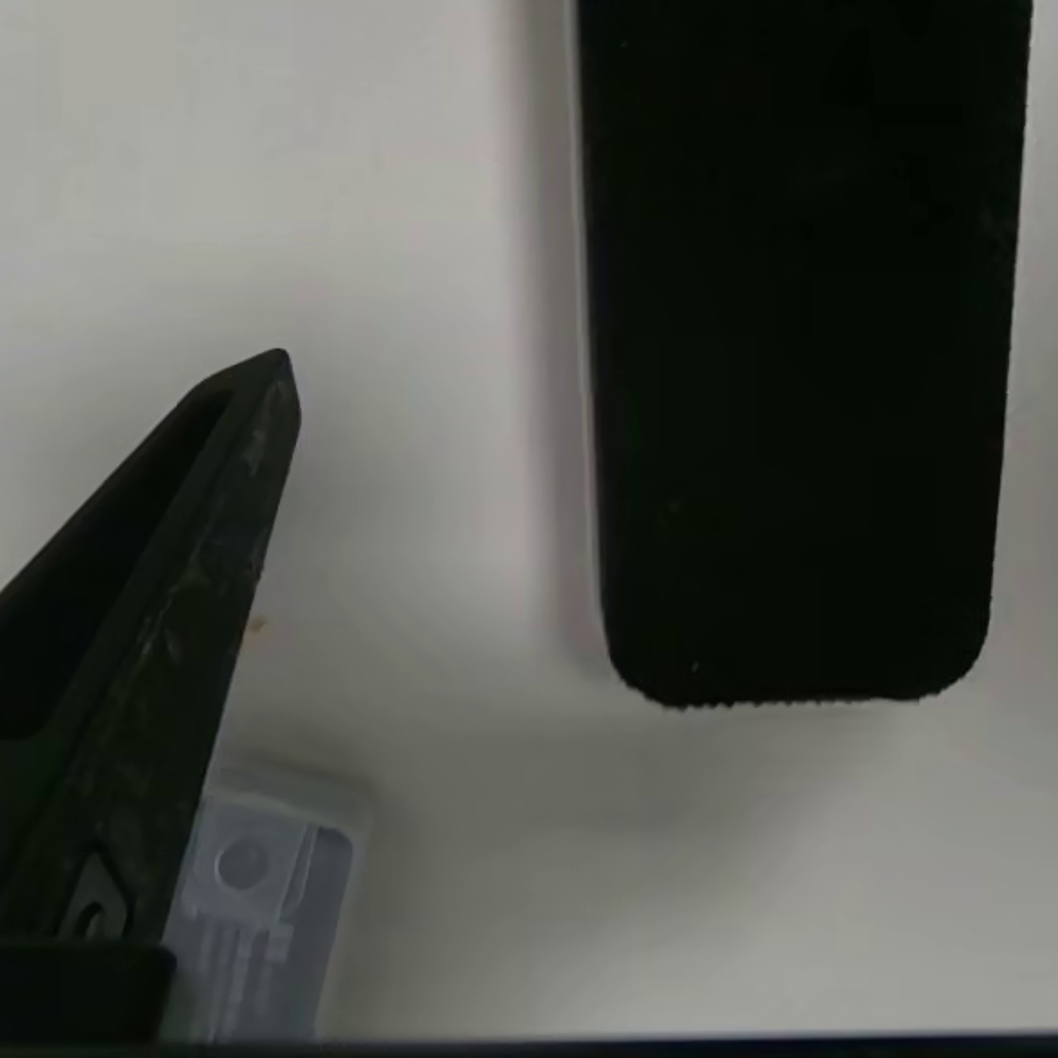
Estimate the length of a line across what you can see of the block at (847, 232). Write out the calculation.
Real size: about 5.5 cm
Edge pixels: (584, 232), (1017, 232)
Size in pixels = 1017 - 584 = 433 px
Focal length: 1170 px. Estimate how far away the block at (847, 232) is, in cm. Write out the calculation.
Depth = focal length * real size / size in pixels = 1170 * 5.5 / 433 = 14.9 cm
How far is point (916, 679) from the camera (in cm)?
16.9
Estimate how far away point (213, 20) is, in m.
0.174
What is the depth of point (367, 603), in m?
0.205
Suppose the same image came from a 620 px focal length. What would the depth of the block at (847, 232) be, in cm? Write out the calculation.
Depth = focal length * real size / size in pixels = 620 * 5.5 / 433 = 7.9 cm
